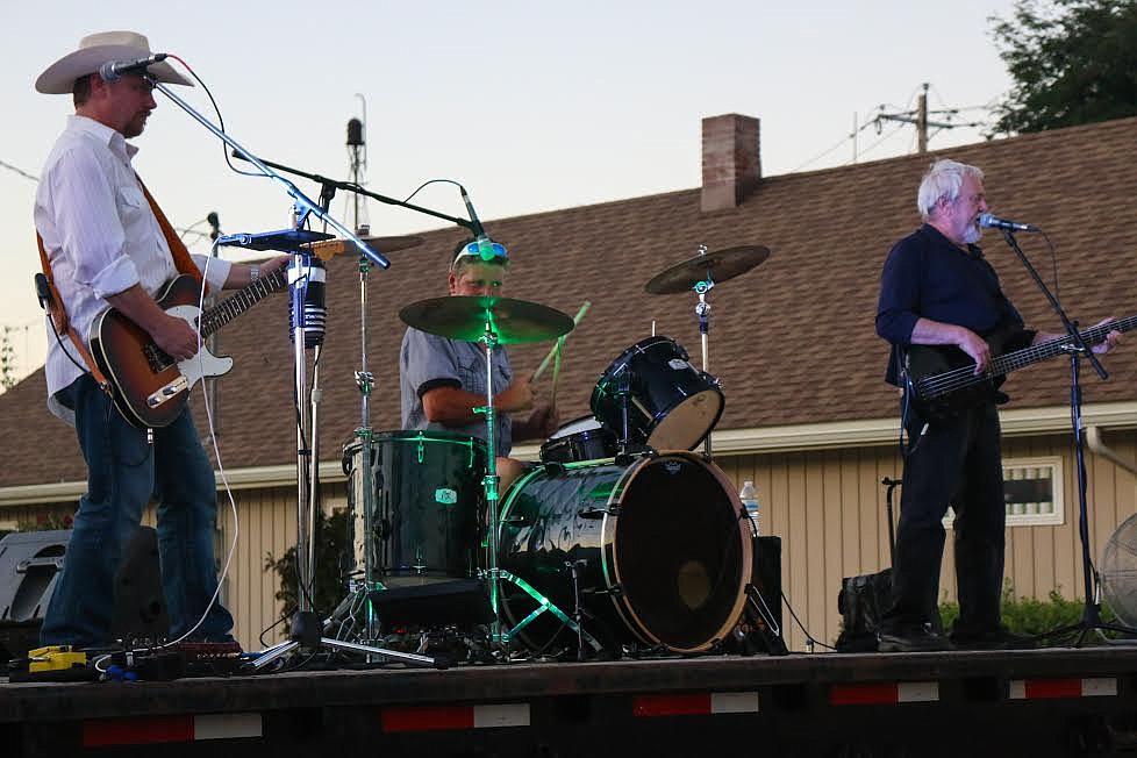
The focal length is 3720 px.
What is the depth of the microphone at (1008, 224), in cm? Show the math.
Edge pixels: (978, 221), (1040, 229)
True size across the line of sight ≈ 25.2 cm
Apparent size = √((1040 - 978)² + (229 - 221)²) = 63 px
Distance = focal length × true size / apparent size = 3720 × 25.2 / 63 = 1488.0 cm
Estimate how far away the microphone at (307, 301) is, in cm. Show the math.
Edge pixels: (307, 255), (308, 348)
True size across the line of sight ≈ 31.4 cm
Apparent size = √((308 - 307)² + (348 - 255)²) = 93 px
Distance = focal length × true size / apparent size = 3720 × 31.4 / 93 = 1256.0 cm
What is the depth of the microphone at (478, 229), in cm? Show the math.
Edge pixels: (459, 184), (492, 259)
True size across the line of sight ≈ 31.6 cm
Apparent size = √((492 - 459)² + (259 - 184)²) = 82 px
Distance = focal length × true size / apparent size = 3720 × 31.6 / 82 = 1433.6 cm
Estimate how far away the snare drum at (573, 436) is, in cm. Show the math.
Edge pixels: (540, 450), (616, 439)
True size across the line of sight ≈ 32.7 cm
Apparent size = √((616 - 540)² + (450 - 439)²) = 77 px
Distance = focal length × true size / apparent size = 3720 × 32.7 / 77 = 1579.8 cm
